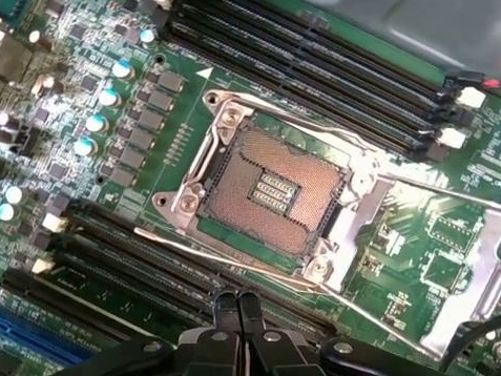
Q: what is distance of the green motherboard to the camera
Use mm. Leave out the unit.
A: 201
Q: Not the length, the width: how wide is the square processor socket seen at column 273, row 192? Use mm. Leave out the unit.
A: 61
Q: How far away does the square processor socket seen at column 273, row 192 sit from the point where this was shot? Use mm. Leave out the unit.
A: 202
